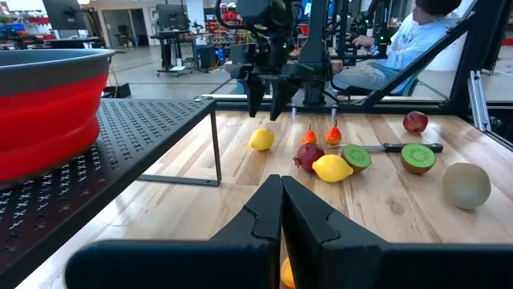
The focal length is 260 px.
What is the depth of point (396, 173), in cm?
43.0
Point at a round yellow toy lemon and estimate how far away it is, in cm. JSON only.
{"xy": [332, 168], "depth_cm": 40.0}
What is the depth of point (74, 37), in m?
3.233
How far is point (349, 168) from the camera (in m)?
0.406
